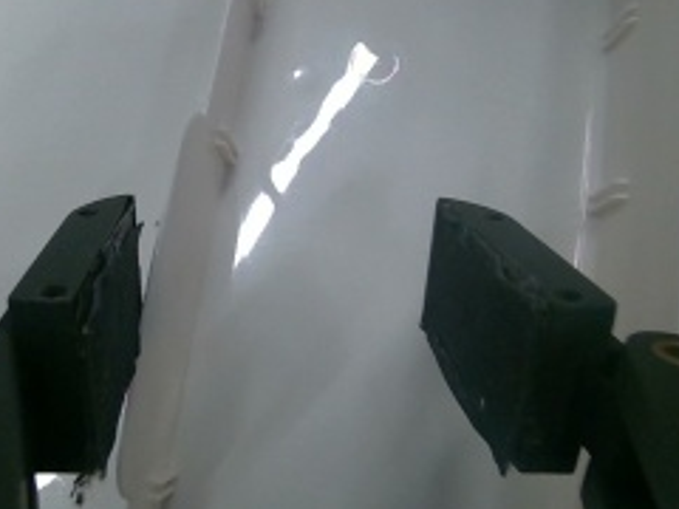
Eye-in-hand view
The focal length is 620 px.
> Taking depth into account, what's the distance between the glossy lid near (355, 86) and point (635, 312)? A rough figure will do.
Around 7 cm.
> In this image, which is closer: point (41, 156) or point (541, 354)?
Point (541, 354).
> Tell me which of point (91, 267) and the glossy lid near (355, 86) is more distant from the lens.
The glossy lid near (355, 86).
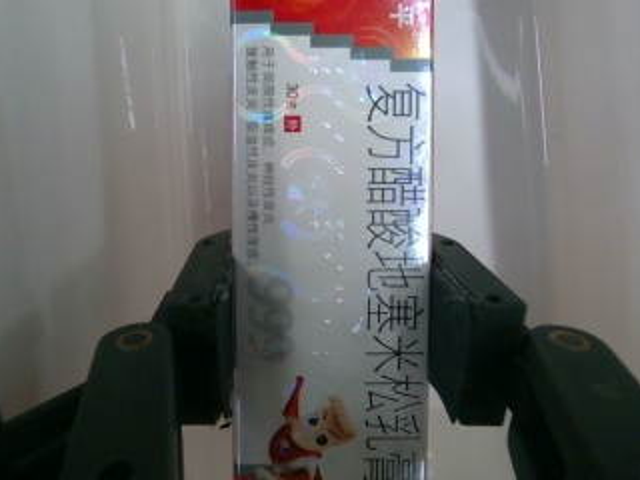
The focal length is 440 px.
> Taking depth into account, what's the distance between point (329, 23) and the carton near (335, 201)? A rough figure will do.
Around 3 cm.
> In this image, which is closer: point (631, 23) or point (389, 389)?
Point (389, 389).
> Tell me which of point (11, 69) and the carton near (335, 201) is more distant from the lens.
Point (11, 69).
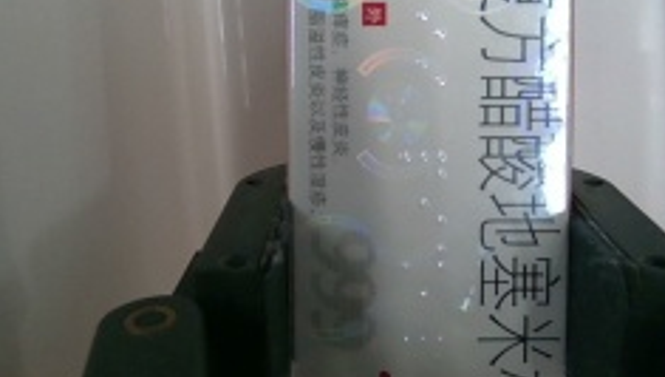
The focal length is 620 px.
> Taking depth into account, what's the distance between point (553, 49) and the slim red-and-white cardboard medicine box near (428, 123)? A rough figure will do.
Around 2 cm.
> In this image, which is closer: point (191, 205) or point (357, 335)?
Point (357, 335).
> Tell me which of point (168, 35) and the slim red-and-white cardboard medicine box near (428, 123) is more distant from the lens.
Point (168, 35).
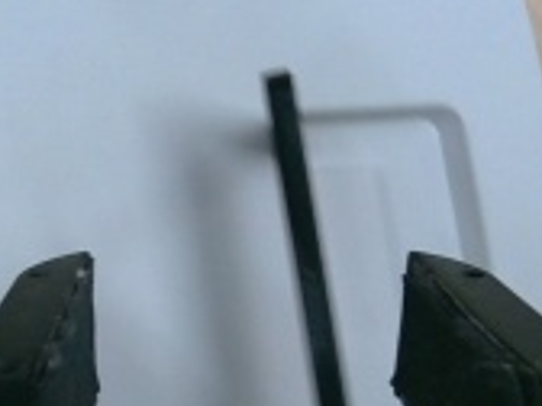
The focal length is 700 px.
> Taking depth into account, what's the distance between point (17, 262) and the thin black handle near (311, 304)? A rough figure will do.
Around 7 cm.
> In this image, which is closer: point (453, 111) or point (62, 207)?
Point (62, 207).
